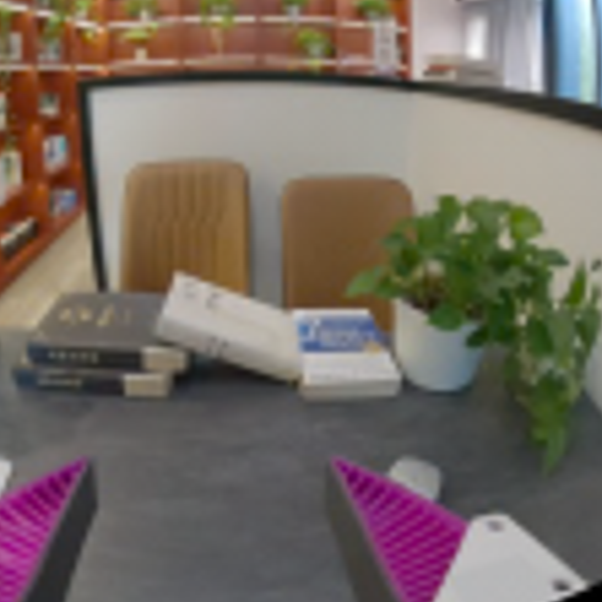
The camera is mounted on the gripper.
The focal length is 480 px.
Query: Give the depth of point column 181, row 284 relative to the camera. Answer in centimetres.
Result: Roughly 70.6 centimetres from the viewpoint.
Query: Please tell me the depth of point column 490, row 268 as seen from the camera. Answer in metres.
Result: Looks like 0.529 metres.
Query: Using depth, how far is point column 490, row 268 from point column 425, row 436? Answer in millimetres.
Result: ~228 millimetres
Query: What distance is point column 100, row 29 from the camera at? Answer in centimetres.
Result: 385.7 centimetres or so.
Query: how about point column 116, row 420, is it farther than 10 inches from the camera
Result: yes
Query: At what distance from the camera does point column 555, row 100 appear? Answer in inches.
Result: I'd say 28.1 inches.
